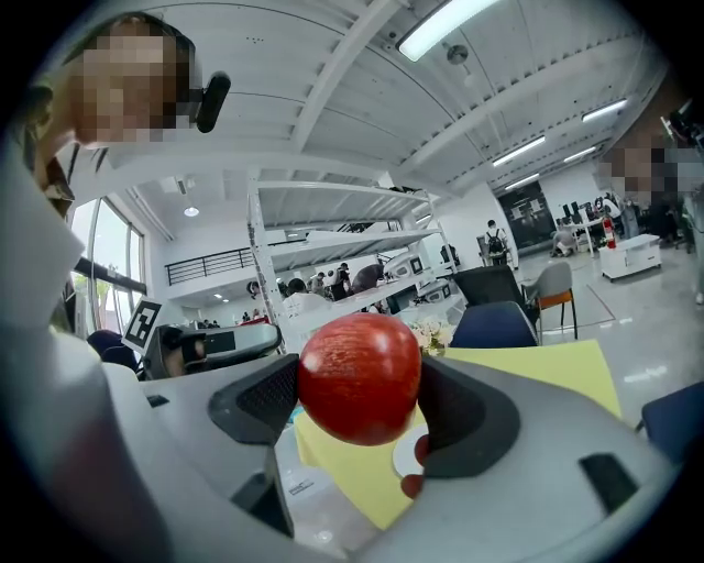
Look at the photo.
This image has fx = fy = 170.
Prompt: How far do you reckon the apple at <361, 375> is from the point at <263, 155>? Roughly is fine.
Response: As the crow flies, the apple at <361, 375> to the point at <263, 155> is 2.0 m.

Prompt: Estimate the camera's range to the point at <237, 302>. Roughly is fine.
Response: Relative to the camera, the point at <237, 302> sits at a depth of 6.9 m.

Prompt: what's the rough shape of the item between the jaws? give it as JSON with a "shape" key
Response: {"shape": "round"}

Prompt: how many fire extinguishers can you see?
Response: There is one fire extinguisher.

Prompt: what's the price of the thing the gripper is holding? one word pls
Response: Unknown

Prompt: Report the depth value at the point at <271, 158>. Roughly is fine.
Response: The camera is separated from the point at <271, 158> by 1.4 m.

Prompt: How far does the camera sit from the point at <317, 257>? Roughly is fine.
Response: The estimated depth of the point at <317, 257> from the camera is 1.4 m.

